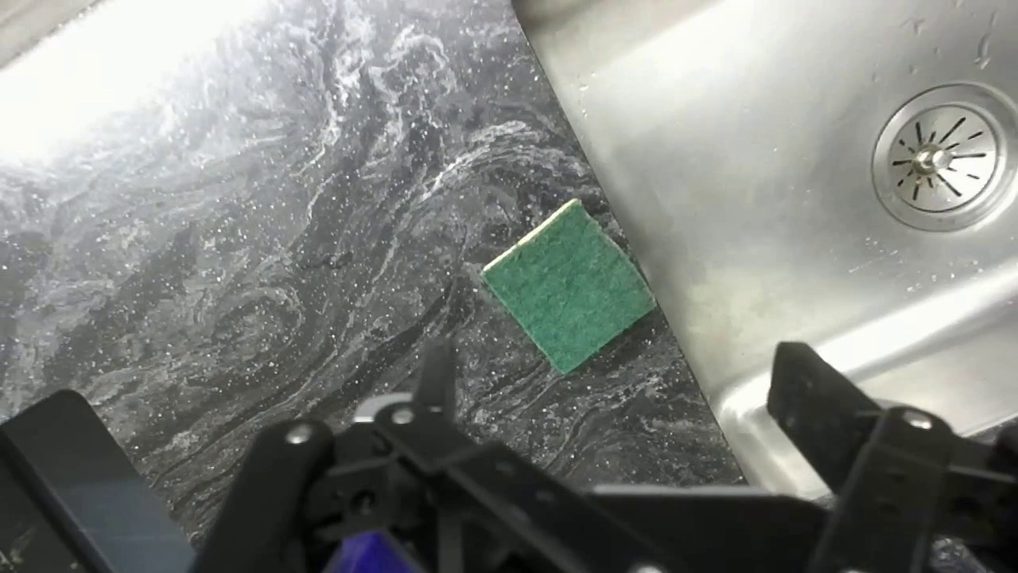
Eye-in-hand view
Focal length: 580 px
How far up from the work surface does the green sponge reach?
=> 1.6 cm
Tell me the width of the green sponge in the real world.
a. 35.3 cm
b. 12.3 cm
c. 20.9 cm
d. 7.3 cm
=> d. 7.3 cm
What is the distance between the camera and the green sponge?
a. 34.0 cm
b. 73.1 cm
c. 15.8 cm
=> a. 34.0 cm
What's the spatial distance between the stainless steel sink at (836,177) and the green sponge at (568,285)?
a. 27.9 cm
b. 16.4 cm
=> a. 27.9 cm
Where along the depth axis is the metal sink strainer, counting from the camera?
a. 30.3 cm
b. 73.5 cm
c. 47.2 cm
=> c. 47.2 cm
